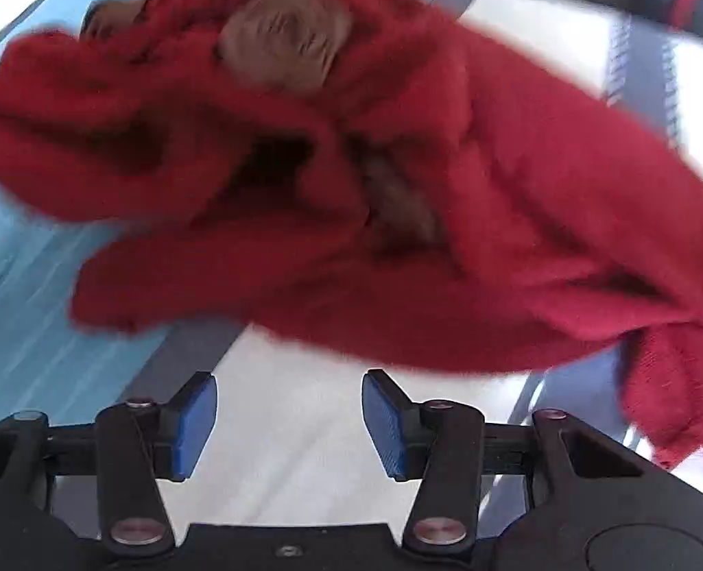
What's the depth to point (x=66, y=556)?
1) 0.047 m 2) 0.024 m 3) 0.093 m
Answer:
1
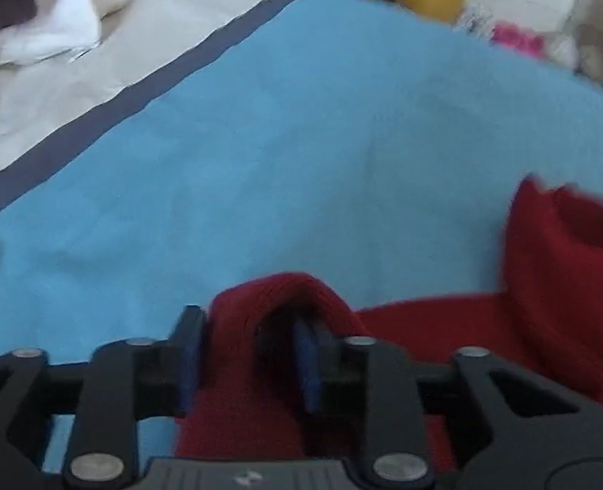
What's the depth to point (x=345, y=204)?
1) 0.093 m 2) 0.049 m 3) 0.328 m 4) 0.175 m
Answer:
3
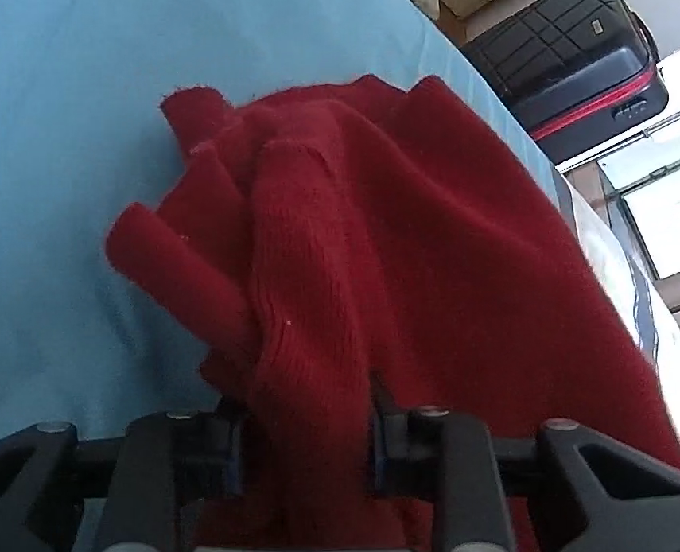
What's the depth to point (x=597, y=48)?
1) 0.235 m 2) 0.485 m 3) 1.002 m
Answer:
3
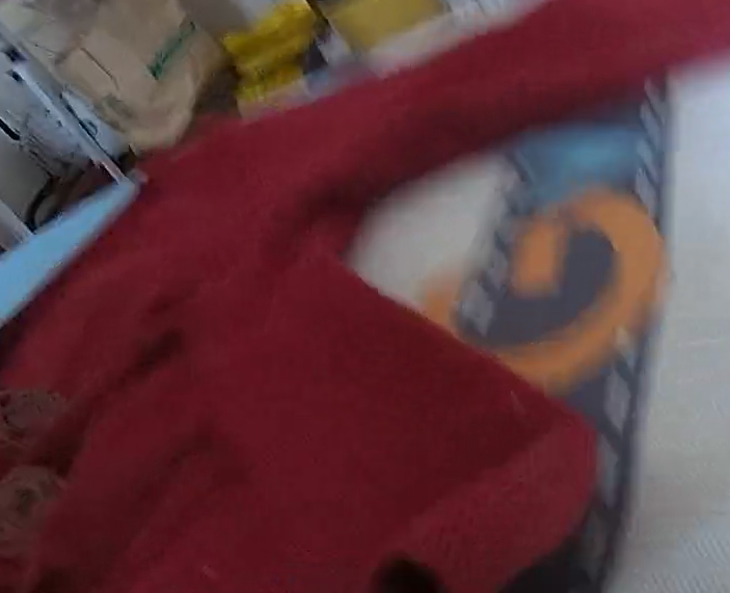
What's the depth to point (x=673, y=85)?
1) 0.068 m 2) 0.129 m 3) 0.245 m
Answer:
3
